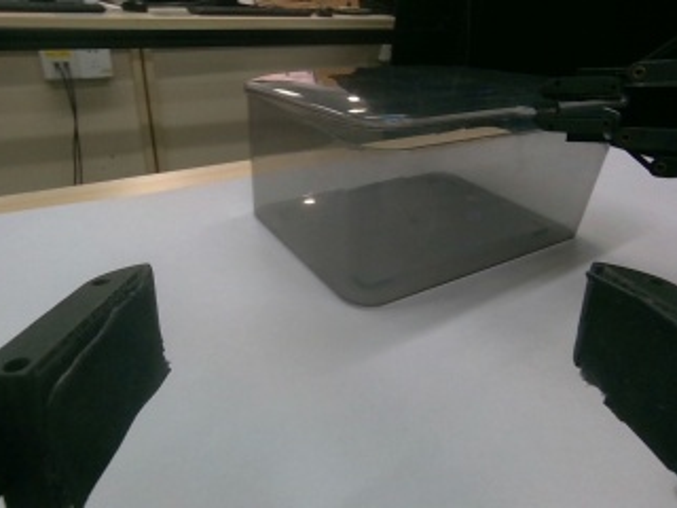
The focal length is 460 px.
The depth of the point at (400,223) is 25 centimeters.
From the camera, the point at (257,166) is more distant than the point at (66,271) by 5 centimeters.
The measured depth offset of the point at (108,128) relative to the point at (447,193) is 108 centimeters.
